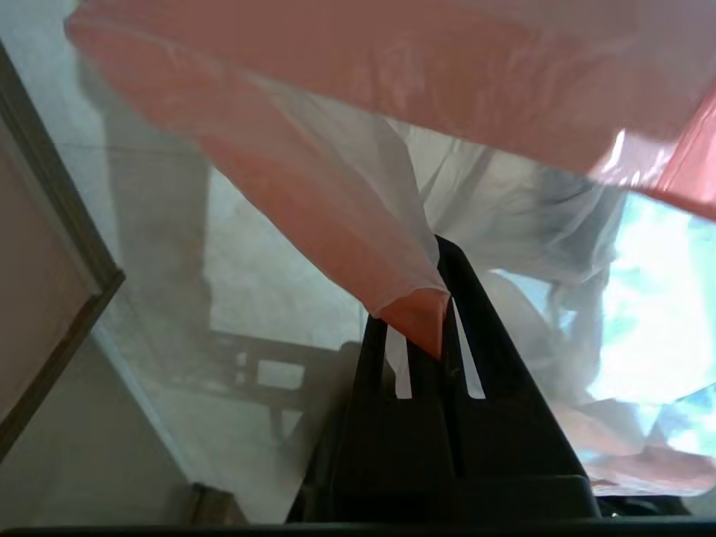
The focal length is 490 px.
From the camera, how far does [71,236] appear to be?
0.541m

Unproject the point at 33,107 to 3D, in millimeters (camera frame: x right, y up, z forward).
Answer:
(-313, 156, 480)

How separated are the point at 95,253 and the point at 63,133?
0.462 feet

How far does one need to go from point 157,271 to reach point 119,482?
0.384 metres

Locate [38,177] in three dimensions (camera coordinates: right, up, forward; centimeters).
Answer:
(-32.3, 9.2, 50.2)

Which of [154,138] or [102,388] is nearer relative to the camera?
[154,138]

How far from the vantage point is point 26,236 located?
48.4 centimetres

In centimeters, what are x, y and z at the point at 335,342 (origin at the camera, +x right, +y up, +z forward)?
(-2.8, -9.5, 62.4)

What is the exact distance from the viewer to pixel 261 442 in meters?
0.821

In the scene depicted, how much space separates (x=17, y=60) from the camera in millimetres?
450

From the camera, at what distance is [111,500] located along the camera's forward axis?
752 mm

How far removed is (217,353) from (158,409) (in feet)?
0.691

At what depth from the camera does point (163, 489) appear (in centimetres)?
88.2

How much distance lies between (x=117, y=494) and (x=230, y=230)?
0.505 metres

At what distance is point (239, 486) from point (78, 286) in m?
0.579

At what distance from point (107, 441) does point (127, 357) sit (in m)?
0.128

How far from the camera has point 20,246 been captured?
475 mm

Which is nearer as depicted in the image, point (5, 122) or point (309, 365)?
point (5, 122)

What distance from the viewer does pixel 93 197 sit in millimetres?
554

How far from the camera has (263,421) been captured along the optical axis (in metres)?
0.777

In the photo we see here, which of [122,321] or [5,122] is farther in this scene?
[122,321]
